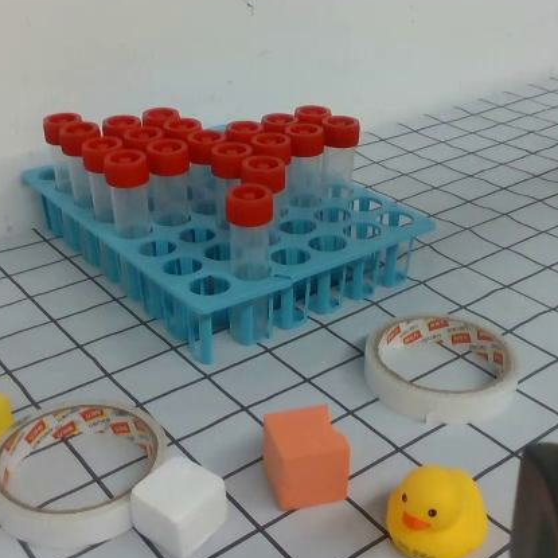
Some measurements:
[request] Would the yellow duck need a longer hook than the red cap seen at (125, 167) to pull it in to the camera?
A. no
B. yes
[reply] A
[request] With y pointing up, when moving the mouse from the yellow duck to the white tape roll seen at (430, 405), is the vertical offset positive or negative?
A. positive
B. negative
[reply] A
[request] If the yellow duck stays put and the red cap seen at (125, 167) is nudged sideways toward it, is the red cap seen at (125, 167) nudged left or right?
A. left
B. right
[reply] B
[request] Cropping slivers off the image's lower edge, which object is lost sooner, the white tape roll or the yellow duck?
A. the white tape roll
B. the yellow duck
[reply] B
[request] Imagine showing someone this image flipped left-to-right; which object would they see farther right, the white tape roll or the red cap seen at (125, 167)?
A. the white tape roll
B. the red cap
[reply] B
